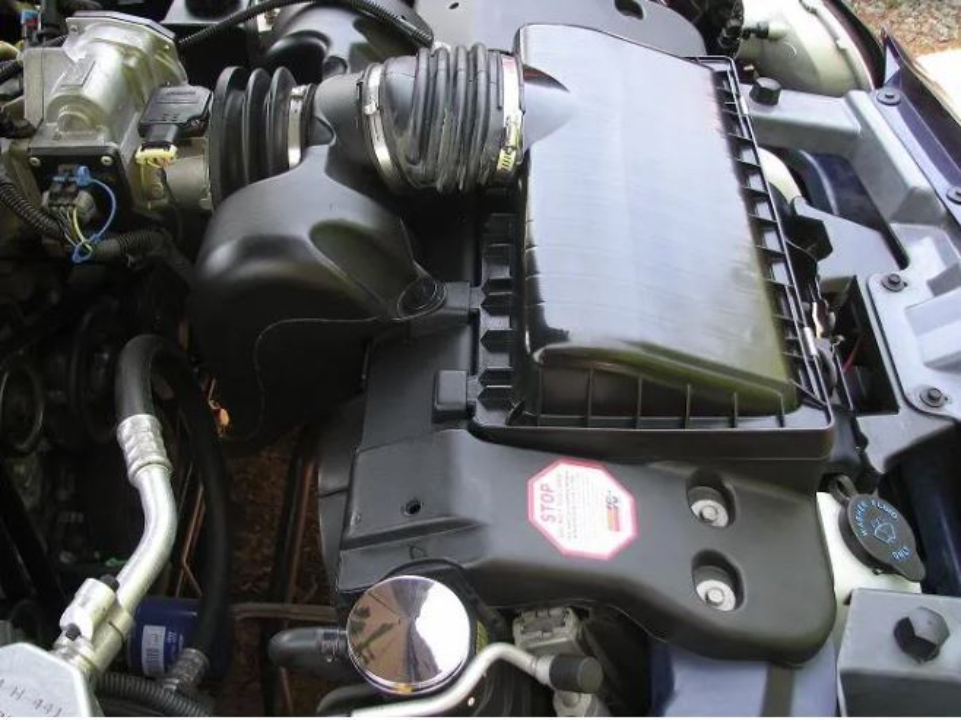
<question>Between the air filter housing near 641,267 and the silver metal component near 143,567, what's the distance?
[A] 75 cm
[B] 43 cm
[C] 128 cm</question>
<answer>B</answer>
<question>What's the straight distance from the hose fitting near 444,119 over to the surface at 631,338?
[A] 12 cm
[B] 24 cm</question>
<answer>B</answer>
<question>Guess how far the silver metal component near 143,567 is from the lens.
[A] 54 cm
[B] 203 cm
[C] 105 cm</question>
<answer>C</answer>
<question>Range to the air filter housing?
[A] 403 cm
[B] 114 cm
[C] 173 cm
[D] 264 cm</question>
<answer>B</answer>
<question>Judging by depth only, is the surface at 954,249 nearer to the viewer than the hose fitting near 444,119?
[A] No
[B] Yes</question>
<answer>A</answer>
